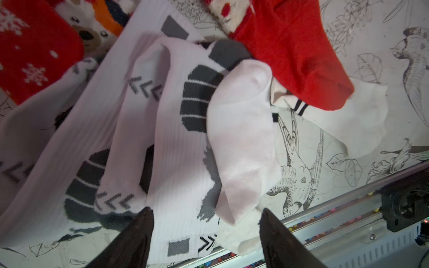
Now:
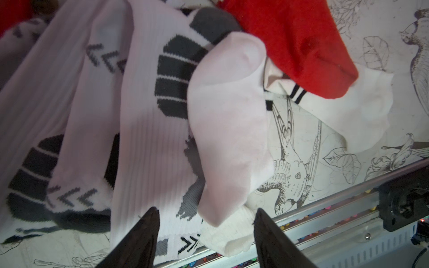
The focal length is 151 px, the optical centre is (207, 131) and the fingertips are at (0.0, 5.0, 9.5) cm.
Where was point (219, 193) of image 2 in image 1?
[234, 196]
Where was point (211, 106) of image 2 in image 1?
[226, 121]
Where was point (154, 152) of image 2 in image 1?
[179, 161]
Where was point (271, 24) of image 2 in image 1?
[275, 50]
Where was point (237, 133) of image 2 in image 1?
[248, 143]
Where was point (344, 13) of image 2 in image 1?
[339, 35]
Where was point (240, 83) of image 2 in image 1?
[250, 101]
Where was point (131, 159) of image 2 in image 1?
[161, 168]
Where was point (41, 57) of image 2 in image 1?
[95, 89]
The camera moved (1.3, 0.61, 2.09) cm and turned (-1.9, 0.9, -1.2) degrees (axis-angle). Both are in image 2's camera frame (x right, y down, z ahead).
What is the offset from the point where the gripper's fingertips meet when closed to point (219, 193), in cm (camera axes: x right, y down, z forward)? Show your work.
In image 1: (234, 196)
Lens distortion: small
Without the rotation = (234, 196) rotated by (1.9, -0.9, 1.2) degrees = (230, 191)
Parallax in x = 230 - 219 = 11 px
Pixels from centre = 230 - 207 = 23 px
Depth = (focal length * move right - pixels from centre * move ahead) / parallax = (151 * 1.3 - 23 * 2.09) / 11 = (196.3 - 48.07) / 11 = 148.23 / 11 = 13.5 cm
Right of the camera ~ 1.1 cm
Down from the camera ~ 5.2 cm
Offset = (right, down, depth) - fingertips = (1.1, 5.2, 13.5) - (0.0, 5.0, 9.5) = (1.1, 0.2, 4.0) cm
Would the fingertips close on that exact spot? no
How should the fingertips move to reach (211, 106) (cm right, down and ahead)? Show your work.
In image 1: (226, 121)
Lens distortion: small
Without the rotation = (226, 121) rotated by (1.9, -0.9, 1.2) degrees = (224, 116)
Parallax in x = 224 - 211 = 13 px
Pixels from centre = 224 - 207 = 17 px
Depth = (focal length * move right - pixels from centre * move ahead) / parallax = (151 * 1.3 - 17 * 2.09) / 13 = (196.3 - 35.53) / 13 = 160.77 / 13 = 12.4 cm
Right of the camera = (x - centre x) * depth / focal length = (211 - 207) * 12.4 / 151 = 0.3 cm
Down from the camera = (y - centre y) * depth / focal length = (106 - 131) * 12.4 / 151 = -2.1 cm
Offset = (right, down, depth) - fingertips = (0.3, -2.1, 12.4) - (0.0, 5.0, 9.5) = (0.3, -7.1, 2.9) cm
Would the fingertips close on that exact spot? no
